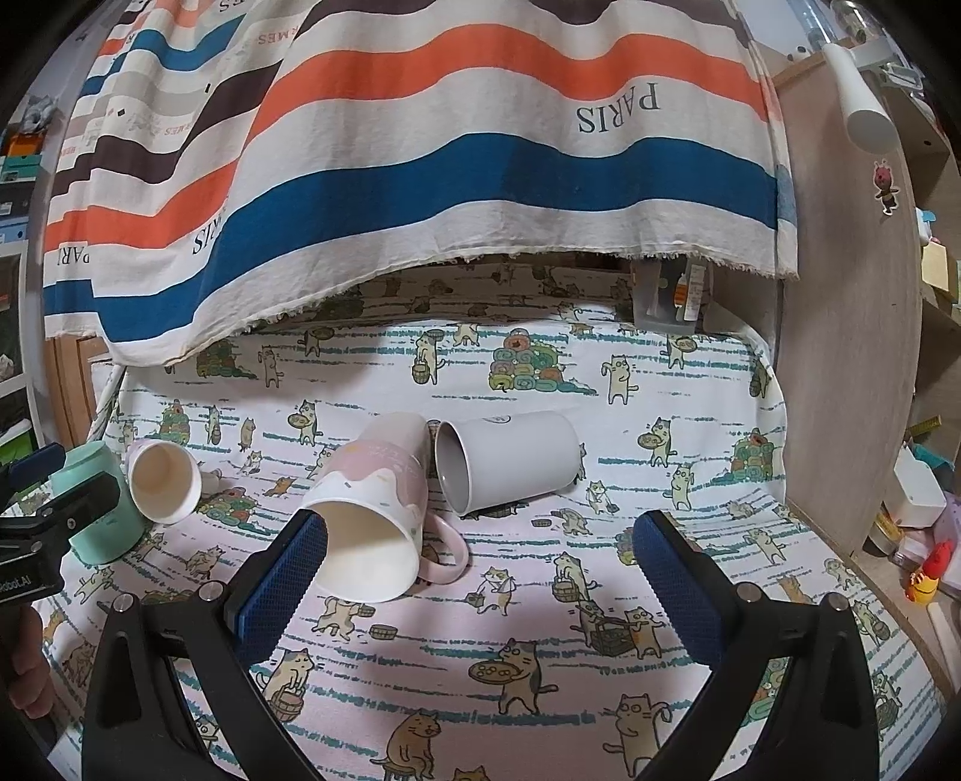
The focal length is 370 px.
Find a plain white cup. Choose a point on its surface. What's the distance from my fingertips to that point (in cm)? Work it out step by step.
Where the fingertips would meet: pixel (484, 506), depth: about 12.9 cm
Plain white cup: pixel (492, 462), depth: about 28.3 cm
Forward = object depth - fingertip depth = 28.3 - 12.9 = 15.4 cm
Right of the fingertips: about 0.8 cm
Down from the fingertips: about 0.8 cm
Total distance = sqrt(forward^2 + right^2 + down^2) = sqrt(15.4^2 + 0.8^2 + 0.8^2) = 15.4 cm
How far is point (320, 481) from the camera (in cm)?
20.6
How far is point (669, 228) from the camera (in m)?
0.27
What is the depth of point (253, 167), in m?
0.24
